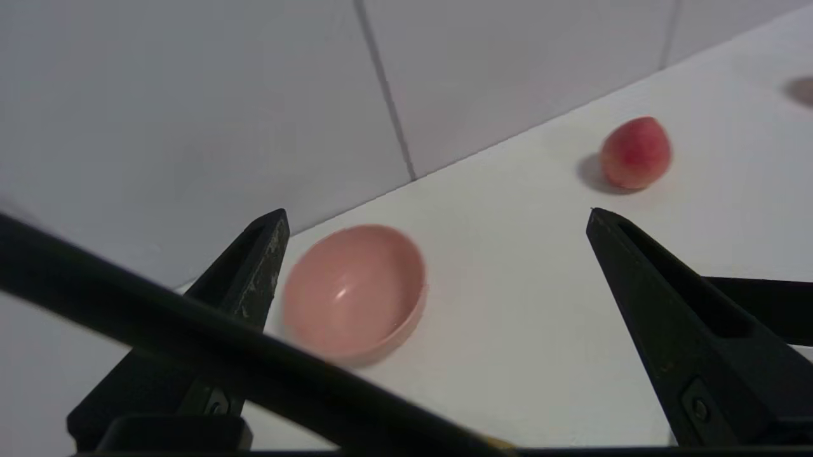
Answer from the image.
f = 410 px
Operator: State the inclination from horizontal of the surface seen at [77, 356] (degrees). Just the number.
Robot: 0
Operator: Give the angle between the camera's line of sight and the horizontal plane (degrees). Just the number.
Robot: 47
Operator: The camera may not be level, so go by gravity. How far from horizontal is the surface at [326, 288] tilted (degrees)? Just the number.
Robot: 56
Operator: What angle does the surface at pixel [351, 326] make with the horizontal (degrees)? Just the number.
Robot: 4
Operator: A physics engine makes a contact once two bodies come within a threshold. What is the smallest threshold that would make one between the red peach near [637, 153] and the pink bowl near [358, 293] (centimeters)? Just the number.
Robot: 23.3
